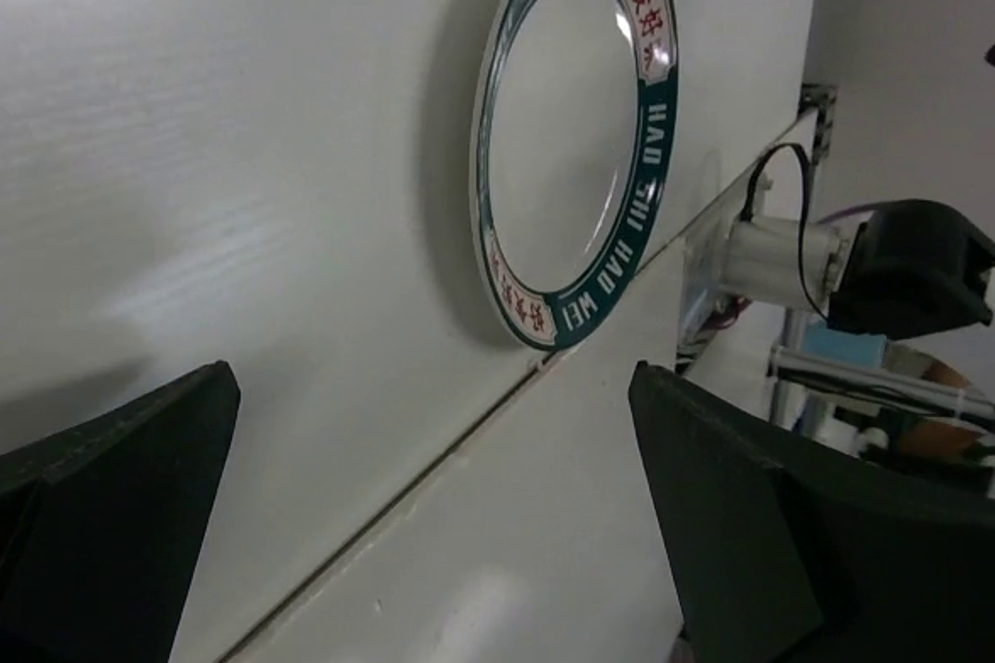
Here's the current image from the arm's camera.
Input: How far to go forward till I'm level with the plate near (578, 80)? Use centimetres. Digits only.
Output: 16.9
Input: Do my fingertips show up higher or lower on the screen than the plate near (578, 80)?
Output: lower
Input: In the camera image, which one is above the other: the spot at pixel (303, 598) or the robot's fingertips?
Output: the robot's fingertips
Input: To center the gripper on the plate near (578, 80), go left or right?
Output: right
